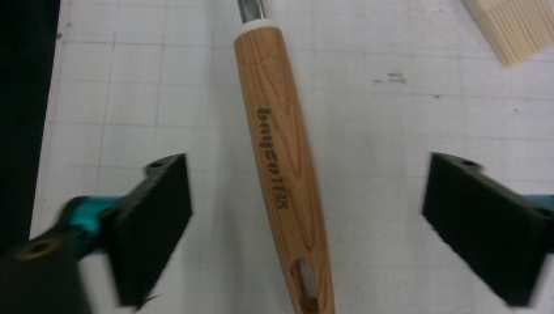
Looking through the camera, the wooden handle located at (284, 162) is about 10.8 cm away.
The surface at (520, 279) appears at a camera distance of 6.2 cm.
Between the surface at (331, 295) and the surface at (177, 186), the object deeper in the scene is the surface at (331, 295).
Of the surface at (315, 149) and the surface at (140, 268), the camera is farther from the surface at (315, 149).
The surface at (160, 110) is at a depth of 13.0 cm.
